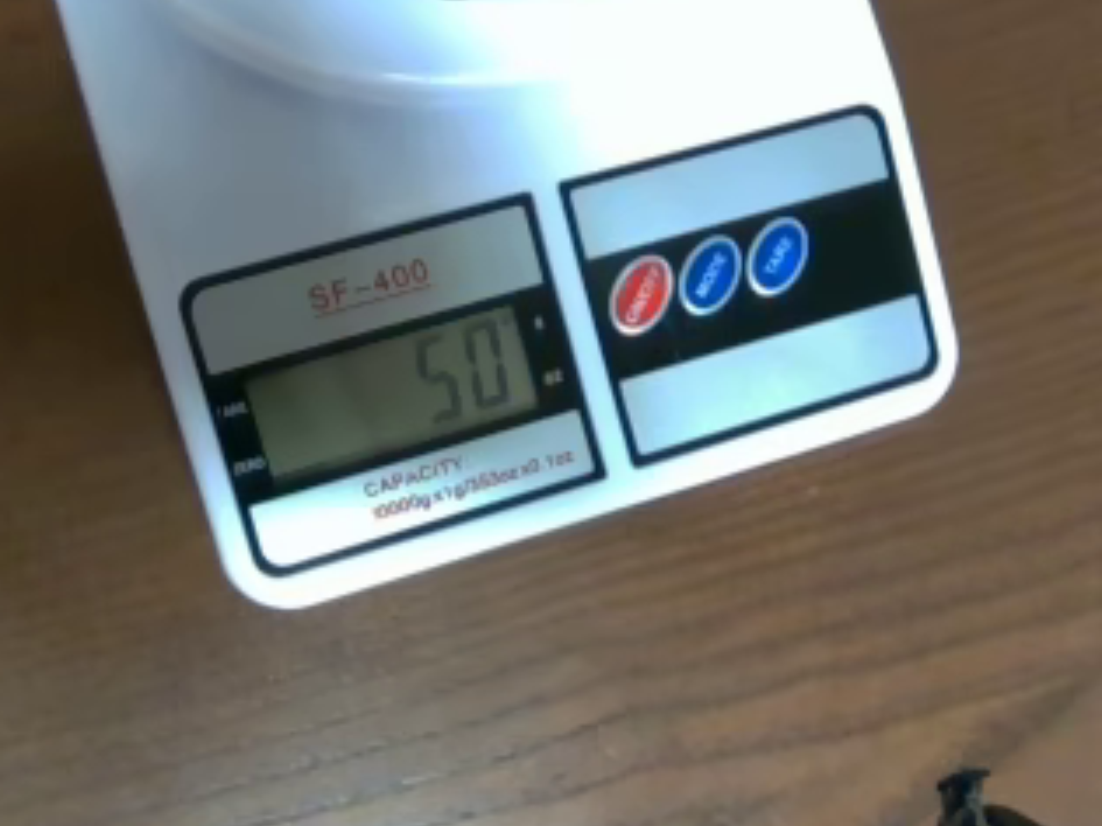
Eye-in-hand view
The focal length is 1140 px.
Question: If a curtain were drawn across the photo starting from the left edge, would the display be hidden before the centre is?
Answer: yes

Question: Using clock directions with 12 straight ahead, is the display nearer 9 o'clock or 3 o'clock for someone in front of the camera facing it?
Answer: 3 o'clock

